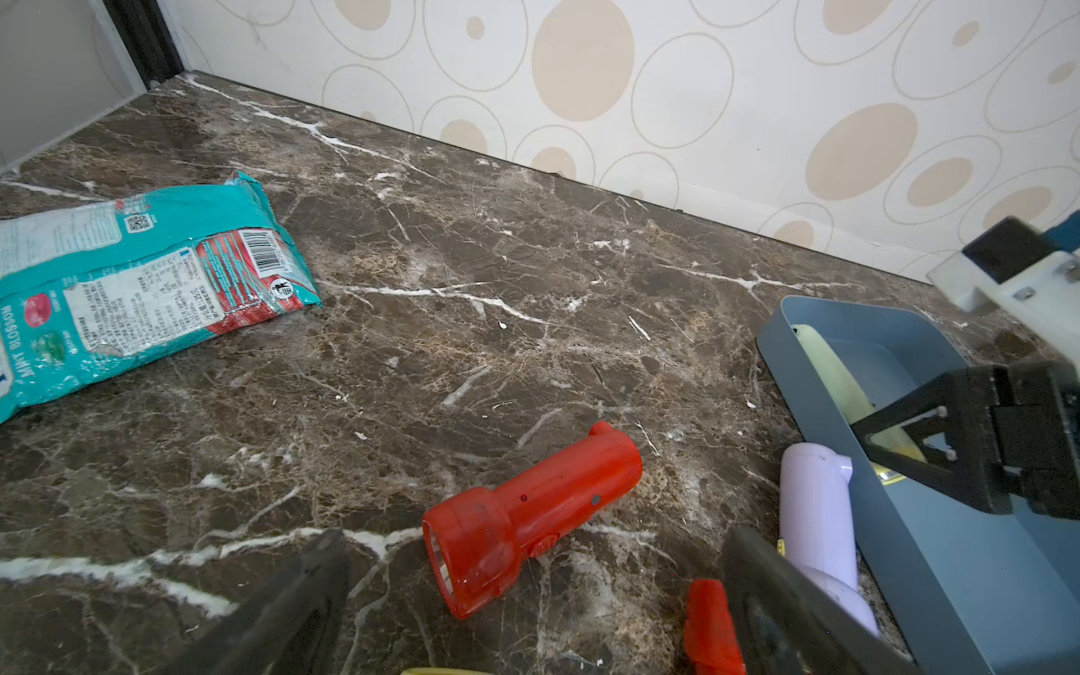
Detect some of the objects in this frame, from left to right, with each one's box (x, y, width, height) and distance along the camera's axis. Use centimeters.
1. red plastic object: [422, 421, 220, 197]; 16.3 cm
2. red plastic object: [683, 579, 63, 96]; 17.6 cm
3. yellow plastic object: [792, 325, 134, 160]; 28.6 cm

